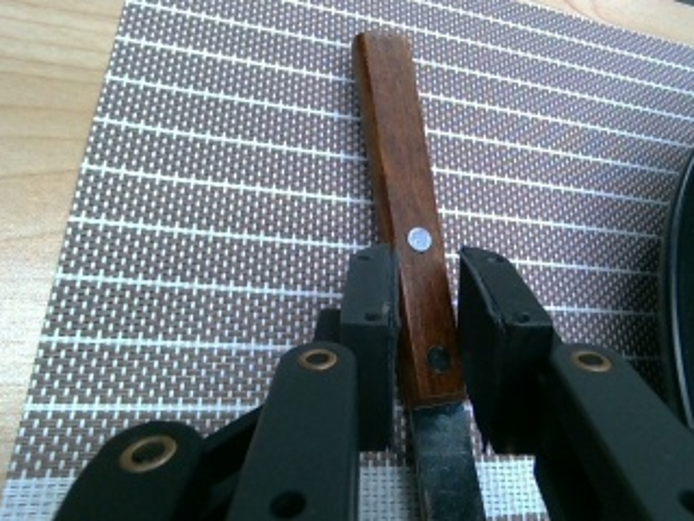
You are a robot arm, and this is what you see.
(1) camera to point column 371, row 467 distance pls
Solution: 100 millimetres
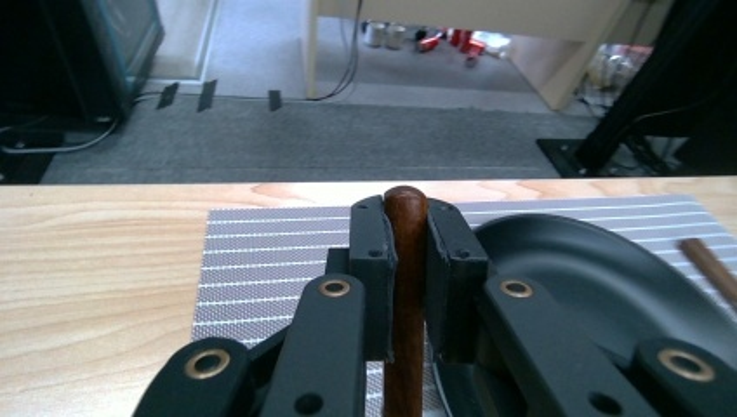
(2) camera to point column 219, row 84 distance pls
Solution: 1561 millimetres
